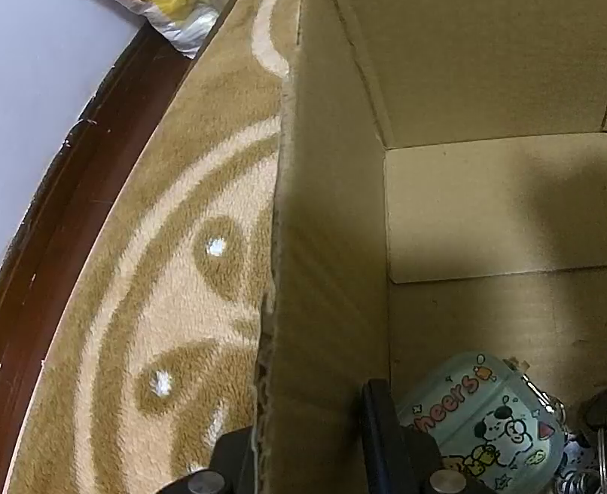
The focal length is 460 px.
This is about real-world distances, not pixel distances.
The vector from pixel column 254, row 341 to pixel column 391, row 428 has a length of 12.7 cm.
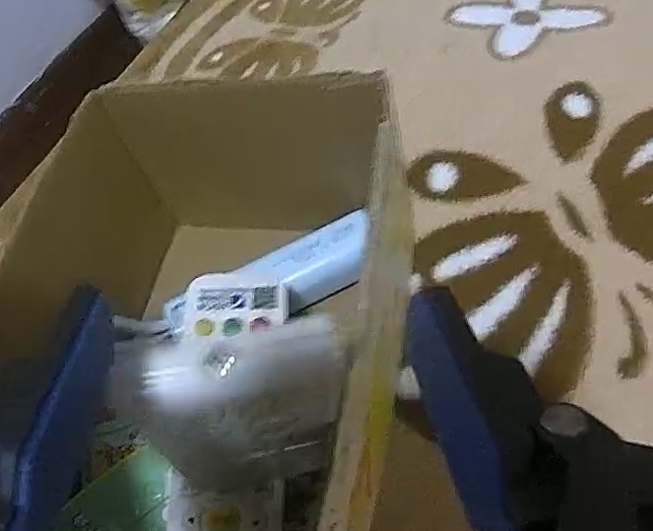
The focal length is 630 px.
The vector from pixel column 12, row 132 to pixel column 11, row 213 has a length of 85.1 cm.
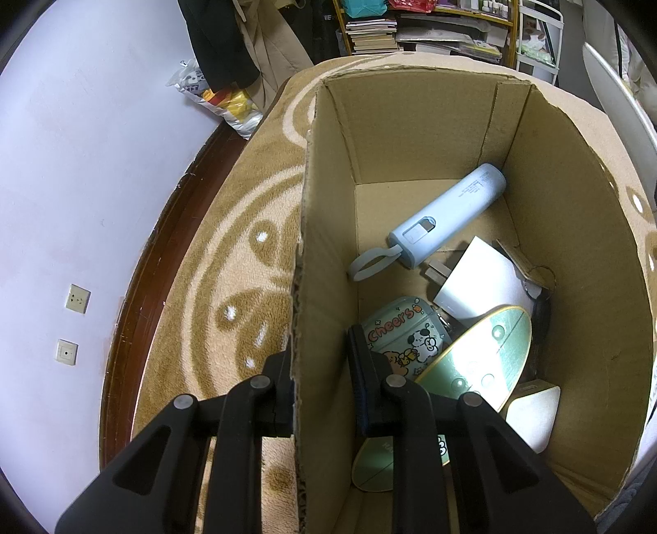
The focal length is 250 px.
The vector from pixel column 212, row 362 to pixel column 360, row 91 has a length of 24.0 cm.
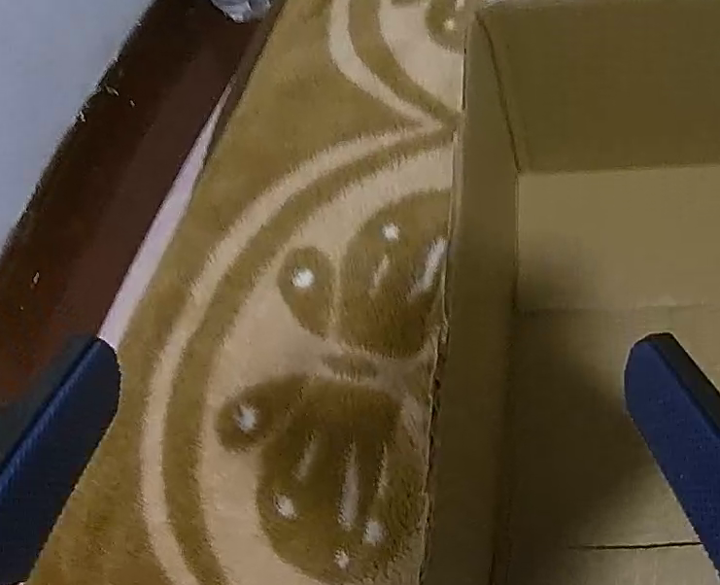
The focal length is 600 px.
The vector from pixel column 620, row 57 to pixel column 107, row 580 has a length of 34.5 cm.
